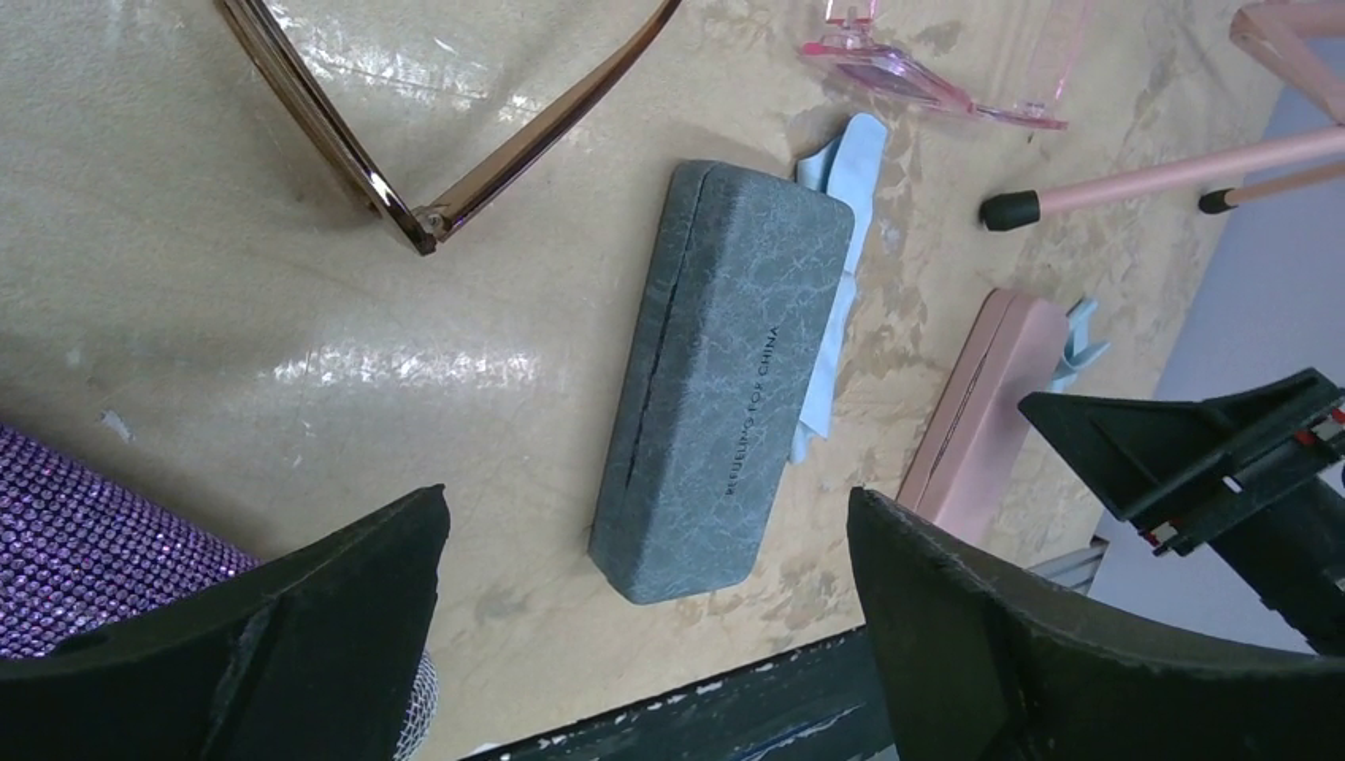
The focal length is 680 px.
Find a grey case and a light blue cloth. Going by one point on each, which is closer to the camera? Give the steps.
Grey case: pixel (754, 230), depth ~ 22.1 cm
Light blue cloth: pixel (838, 173), depth ~ 27.4 cm
Compare the depths: 22.1 < 27.4
Closer: grey case
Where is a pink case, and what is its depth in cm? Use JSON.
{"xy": [960, 471], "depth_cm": 39.6}
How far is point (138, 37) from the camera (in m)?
0.142
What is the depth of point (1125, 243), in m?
0.513
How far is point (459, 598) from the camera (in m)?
0.241
